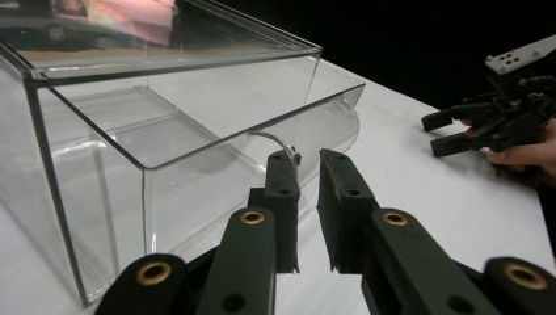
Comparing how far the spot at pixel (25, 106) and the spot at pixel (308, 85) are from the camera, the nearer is the spot at pixel (25, 106).
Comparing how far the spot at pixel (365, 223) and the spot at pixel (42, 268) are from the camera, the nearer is the spot at pixel (365, 223).
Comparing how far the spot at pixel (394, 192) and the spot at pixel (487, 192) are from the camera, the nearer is the spot at pixel (394, 192).
